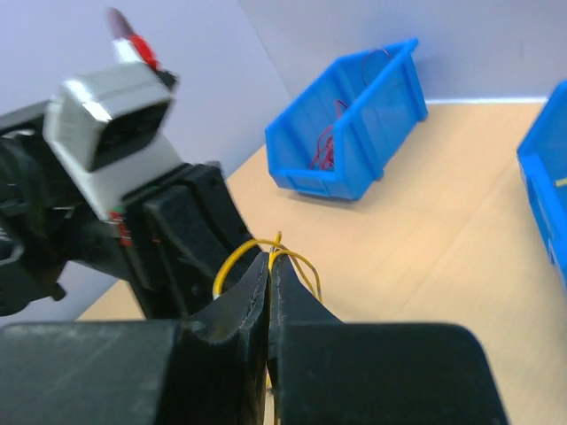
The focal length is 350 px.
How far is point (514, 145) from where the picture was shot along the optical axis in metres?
0.41

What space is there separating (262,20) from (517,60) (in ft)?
1.62

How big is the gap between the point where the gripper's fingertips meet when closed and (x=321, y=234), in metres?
0.32

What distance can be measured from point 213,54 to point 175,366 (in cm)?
79.1

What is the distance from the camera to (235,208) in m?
0.20

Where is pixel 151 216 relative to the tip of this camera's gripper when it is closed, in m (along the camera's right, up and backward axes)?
(-0.060, 0.018, -0.022)

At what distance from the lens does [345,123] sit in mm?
418

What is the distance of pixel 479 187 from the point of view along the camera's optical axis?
1.270ft

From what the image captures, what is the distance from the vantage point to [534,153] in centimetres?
30.9

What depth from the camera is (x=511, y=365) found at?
0.25m

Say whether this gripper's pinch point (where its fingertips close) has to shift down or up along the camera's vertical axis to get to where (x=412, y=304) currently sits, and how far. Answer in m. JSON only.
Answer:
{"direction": "down", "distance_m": 0.065}

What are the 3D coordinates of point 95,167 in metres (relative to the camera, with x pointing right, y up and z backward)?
(-0.089, 0.022, -0.163)

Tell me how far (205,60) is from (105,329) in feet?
2.55

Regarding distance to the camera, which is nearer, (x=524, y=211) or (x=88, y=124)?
(x=88, y=124)

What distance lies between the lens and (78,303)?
0.69 metres

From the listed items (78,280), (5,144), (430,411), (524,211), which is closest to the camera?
(430,411)

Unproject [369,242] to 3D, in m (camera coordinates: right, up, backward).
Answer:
(0.100, -0.032, -0.413)

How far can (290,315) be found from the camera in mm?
82

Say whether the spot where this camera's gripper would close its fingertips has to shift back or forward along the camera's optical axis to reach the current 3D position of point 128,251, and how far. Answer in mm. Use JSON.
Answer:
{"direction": "forward", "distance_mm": 29}

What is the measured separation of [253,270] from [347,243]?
323 millimetres

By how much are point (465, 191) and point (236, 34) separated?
0.59m

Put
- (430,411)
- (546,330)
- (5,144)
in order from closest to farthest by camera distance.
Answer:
(430,411)
(5,144)
(546,330)

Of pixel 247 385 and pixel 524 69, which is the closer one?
pixel 247 385

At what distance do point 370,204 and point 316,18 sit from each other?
1.232 ft

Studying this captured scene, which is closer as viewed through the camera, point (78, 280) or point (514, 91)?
point (514, 91)

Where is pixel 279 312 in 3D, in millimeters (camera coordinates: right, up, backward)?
(-1, -23, -84)

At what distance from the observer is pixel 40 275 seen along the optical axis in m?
0.23
